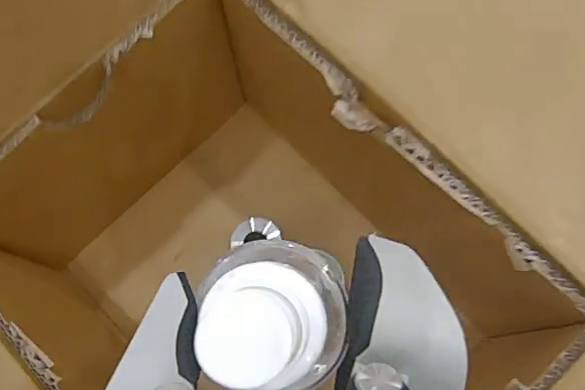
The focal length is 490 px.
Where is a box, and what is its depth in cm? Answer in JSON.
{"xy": [365, 56], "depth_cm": 26.8}
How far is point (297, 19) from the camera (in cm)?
27.7
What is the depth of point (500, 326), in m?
0.348
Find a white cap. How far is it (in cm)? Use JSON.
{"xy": [264, 330], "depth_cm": 9.1}
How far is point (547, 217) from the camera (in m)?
0.246
